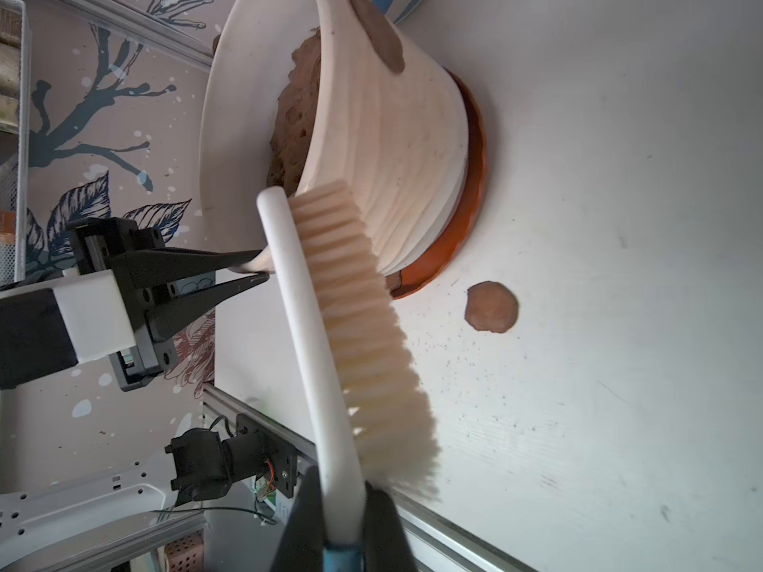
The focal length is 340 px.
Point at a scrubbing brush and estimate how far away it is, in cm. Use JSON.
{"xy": [368, 403], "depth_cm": 8.8}
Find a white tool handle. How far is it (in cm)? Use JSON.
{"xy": [342, 478], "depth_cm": 7.6}
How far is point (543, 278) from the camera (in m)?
0.25
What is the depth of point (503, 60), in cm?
27.7
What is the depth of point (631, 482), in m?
0.21
